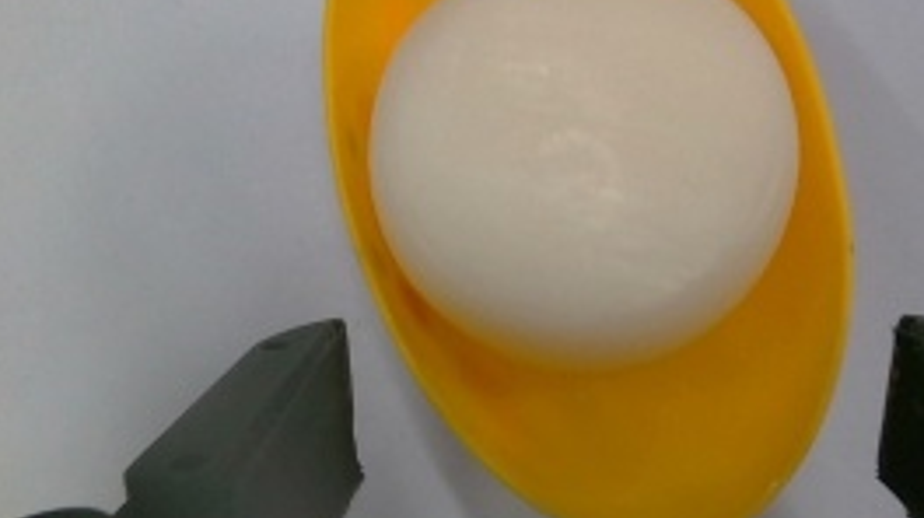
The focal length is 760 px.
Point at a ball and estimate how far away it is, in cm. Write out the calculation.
Pixel: (586, 145)
Edges: (369, 154), (796, 154)
Size in the image = 796 - 369 = 427 px
Actual size ≈ 6.0 cm
Depth = focal length * actual size / size in the image = 760 * 6.0 / 427 = 10.7 cm
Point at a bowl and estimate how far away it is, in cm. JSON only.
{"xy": [687, 460], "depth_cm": 11.3}
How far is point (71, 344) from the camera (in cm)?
17.2
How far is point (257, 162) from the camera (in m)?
0.177
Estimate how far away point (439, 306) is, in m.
0.110
